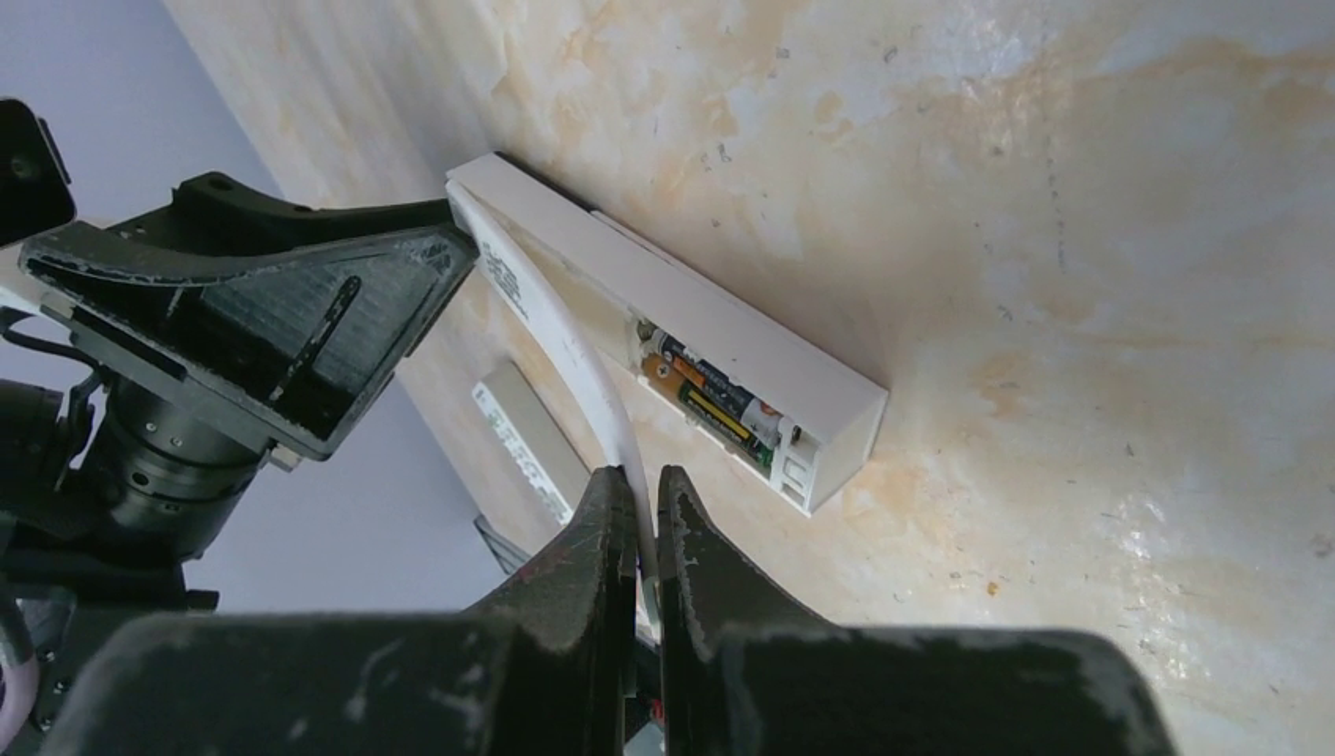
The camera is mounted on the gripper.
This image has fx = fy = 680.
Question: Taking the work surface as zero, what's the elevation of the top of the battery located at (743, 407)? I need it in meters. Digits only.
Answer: 0.024

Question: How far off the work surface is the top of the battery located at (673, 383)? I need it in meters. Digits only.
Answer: 0.026

